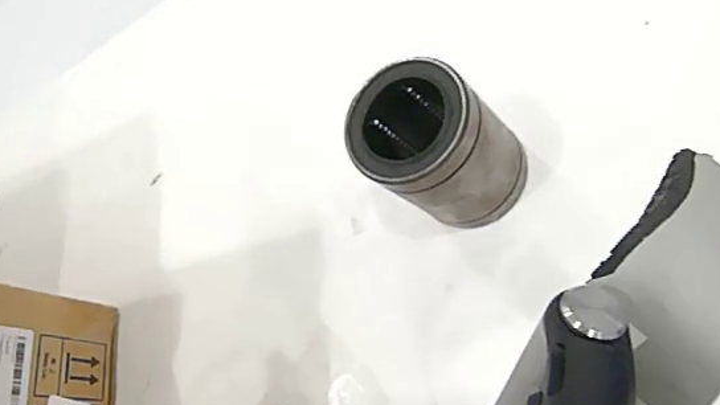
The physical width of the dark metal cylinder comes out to 4.7 centimetres.
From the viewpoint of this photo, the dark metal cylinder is 24.3 centimetres away.
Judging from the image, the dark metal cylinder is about 8.1 centimetres long.
